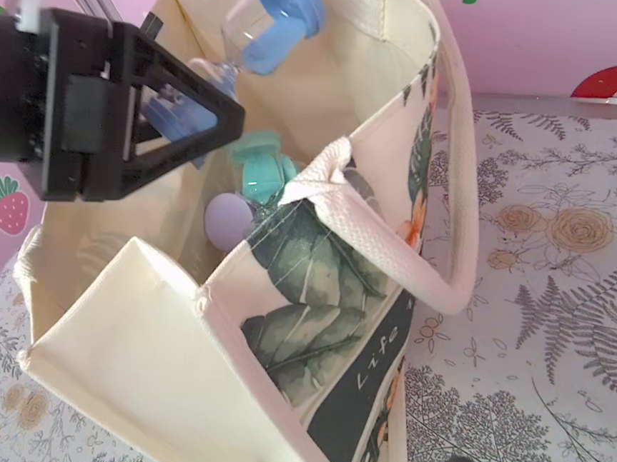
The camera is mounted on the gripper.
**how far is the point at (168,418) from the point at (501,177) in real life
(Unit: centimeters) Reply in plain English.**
roughly 35.9 centimetres

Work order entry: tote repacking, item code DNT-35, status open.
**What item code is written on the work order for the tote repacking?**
The item code is DNT-35.

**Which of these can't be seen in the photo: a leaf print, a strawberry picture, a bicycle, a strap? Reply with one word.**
Bicycle

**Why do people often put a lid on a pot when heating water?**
A lid traps heat, so the water boils sooner and uses less energy.

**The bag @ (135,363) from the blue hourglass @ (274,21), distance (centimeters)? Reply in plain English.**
Around 18.0 centimetres, point to point.

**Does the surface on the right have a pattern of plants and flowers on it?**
Yes, it is covered with drawings of ferns and flowers.

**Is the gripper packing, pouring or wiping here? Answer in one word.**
Packing

